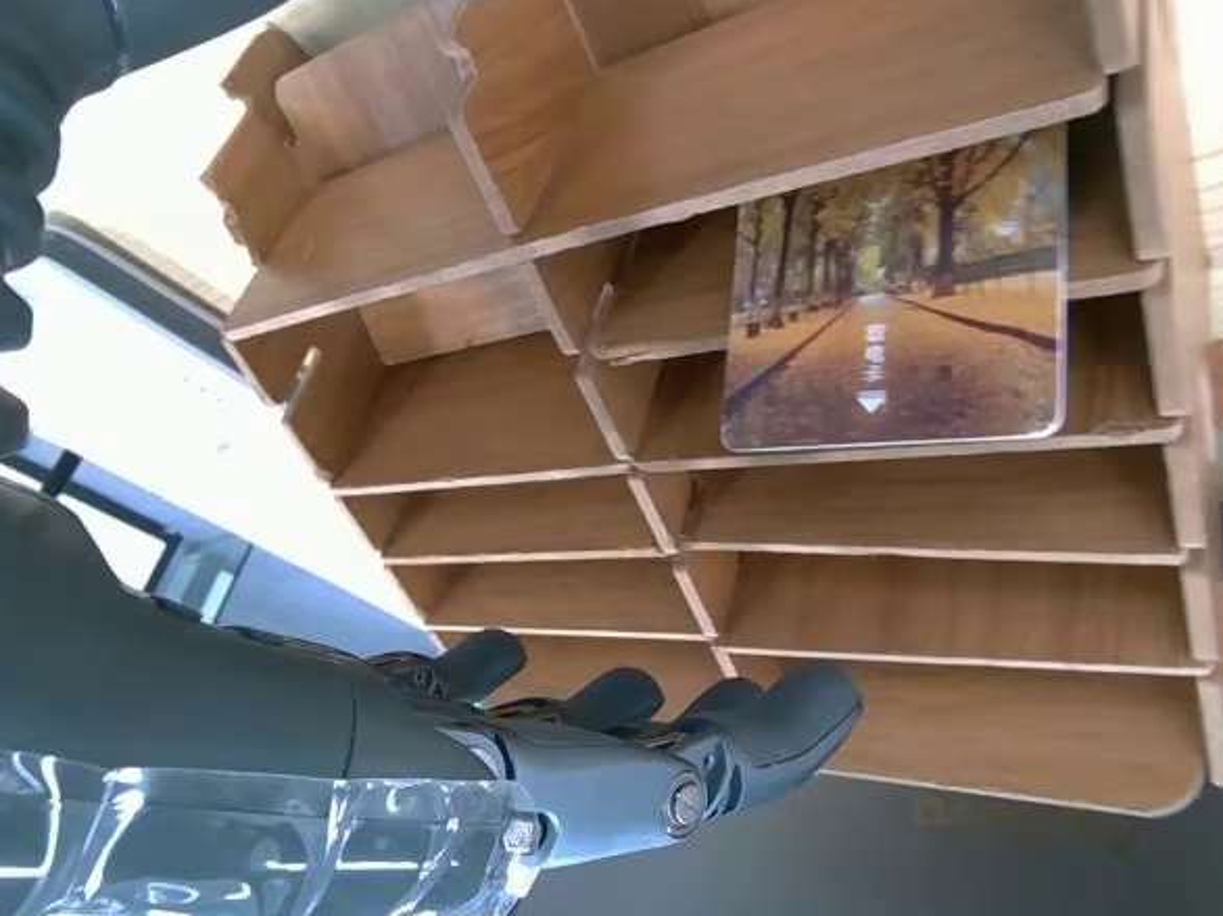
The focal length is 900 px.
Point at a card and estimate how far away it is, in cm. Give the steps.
Pixel: (896, 341)
Edges: (733, 297), (1062, 282)
Span in the image = sqrt((1062 - 733)^2 + (297 - 282)^2) = 329 px
True span: about 5.6 cm
Distance from the camera = focal length * true span / span in the image = 900 * 5.6 / 329 = 15.3 cm
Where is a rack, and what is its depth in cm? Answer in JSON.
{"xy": [625, 59], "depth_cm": 20.1}
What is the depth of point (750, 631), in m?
0.22
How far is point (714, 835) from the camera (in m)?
0.33
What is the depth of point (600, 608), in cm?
24.3
